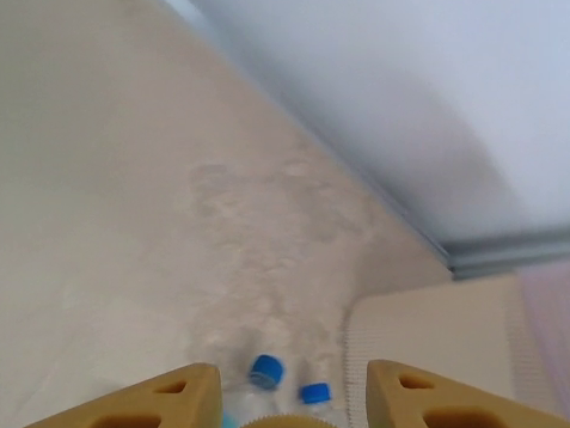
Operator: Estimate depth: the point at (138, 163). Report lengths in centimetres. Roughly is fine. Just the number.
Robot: 40
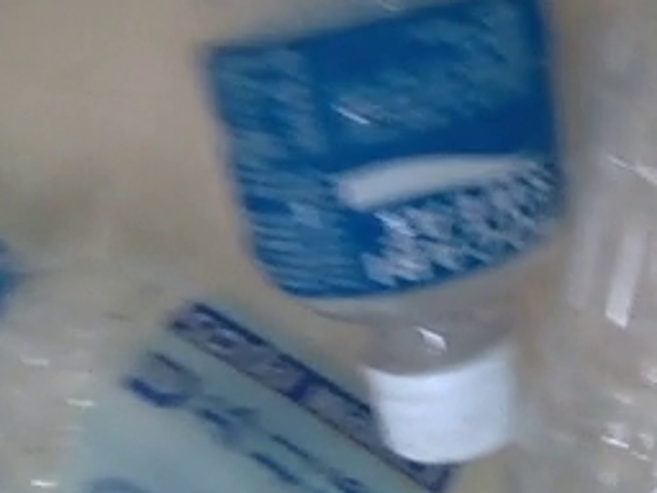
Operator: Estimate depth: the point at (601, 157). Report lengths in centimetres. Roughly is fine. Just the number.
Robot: 20
